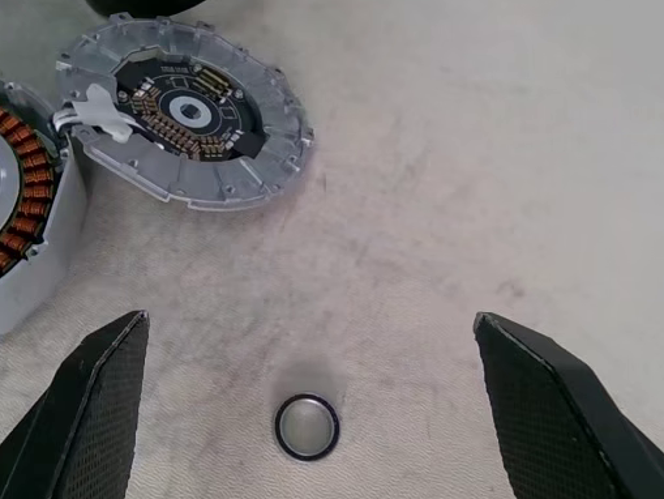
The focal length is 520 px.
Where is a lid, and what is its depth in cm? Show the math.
Pixel: (168, 105)
Edges: (72, 45), (295, 179)
Size in the image = sqrt((295 - 72)^2 + (179 - 45)^2) = 260 px
Physical size ≈ 9.0 cm
Distance = focal length * physical size / size in the image = 520 * 9.0 / 260 = 18.0 cm
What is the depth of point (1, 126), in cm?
16.1
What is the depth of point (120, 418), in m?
0.085
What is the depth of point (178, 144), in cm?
17.6
